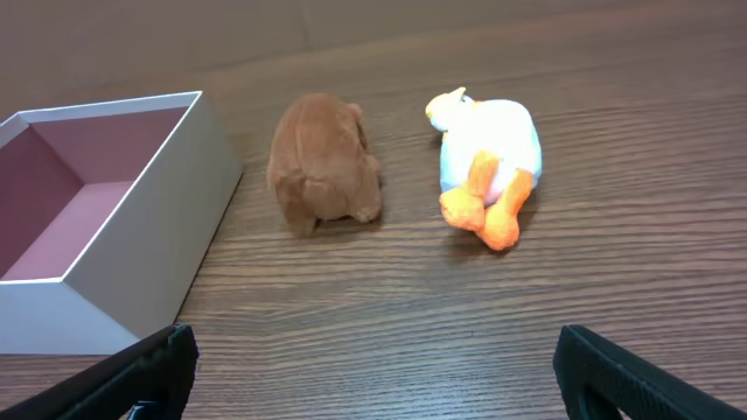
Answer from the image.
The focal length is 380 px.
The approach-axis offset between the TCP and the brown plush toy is 184 millimeters.
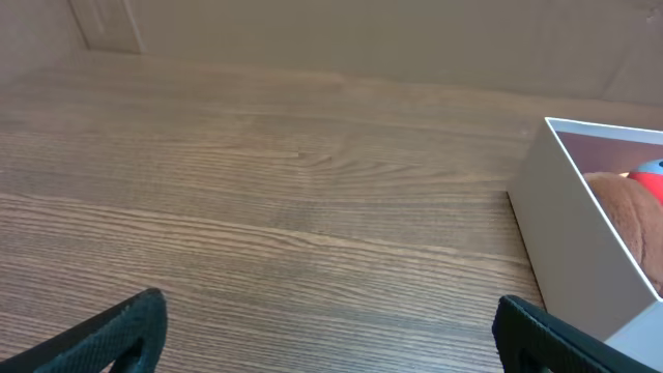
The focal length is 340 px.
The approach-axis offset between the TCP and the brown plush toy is 131 millimeters.
